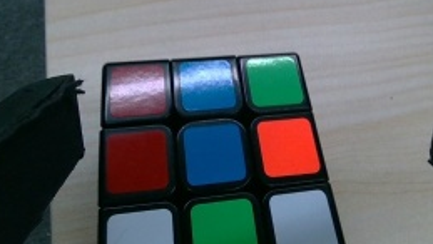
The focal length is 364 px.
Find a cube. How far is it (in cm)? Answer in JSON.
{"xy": [219, 163], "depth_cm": 9.1}
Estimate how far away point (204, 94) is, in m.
0.10
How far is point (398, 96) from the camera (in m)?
0.17
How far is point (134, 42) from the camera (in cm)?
16.9
